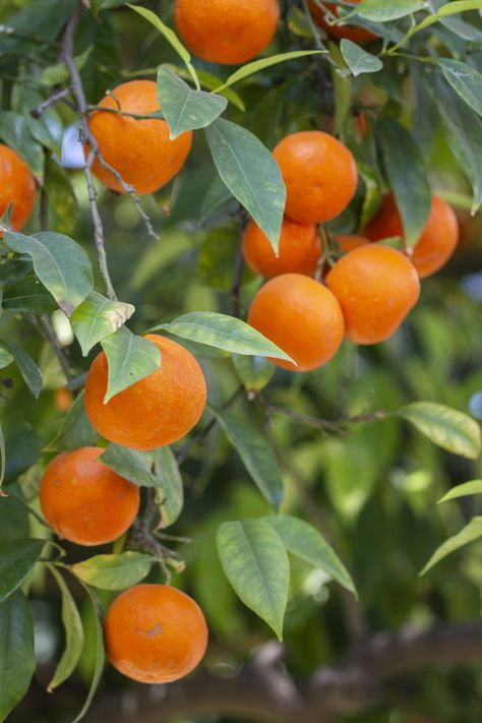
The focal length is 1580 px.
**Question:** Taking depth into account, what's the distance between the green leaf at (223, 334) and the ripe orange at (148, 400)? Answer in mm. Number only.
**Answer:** 55

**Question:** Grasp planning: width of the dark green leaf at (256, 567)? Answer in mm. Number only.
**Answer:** 39

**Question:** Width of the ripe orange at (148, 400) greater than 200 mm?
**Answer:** no

